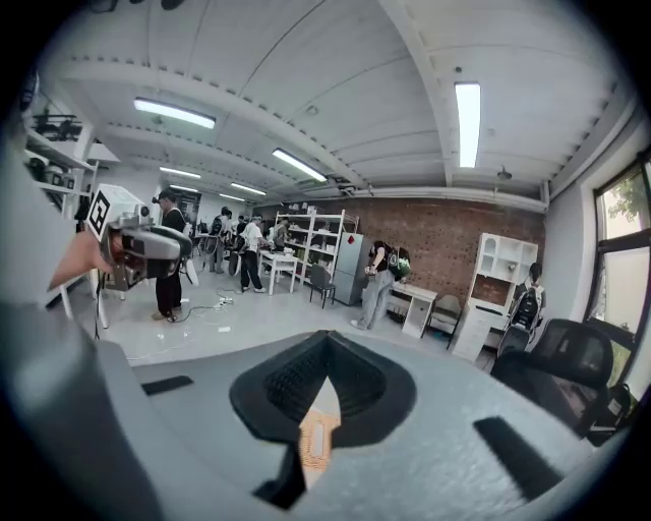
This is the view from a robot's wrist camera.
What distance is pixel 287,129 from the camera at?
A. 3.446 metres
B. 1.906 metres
B
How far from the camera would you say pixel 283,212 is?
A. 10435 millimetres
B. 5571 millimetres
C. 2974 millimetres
B
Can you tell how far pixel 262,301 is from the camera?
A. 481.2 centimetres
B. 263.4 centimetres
B
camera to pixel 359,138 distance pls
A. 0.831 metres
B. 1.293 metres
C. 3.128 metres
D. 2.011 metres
D
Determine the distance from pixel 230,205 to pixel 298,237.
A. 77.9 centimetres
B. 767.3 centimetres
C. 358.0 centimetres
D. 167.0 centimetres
C
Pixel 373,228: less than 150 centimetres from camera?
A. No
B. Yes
A
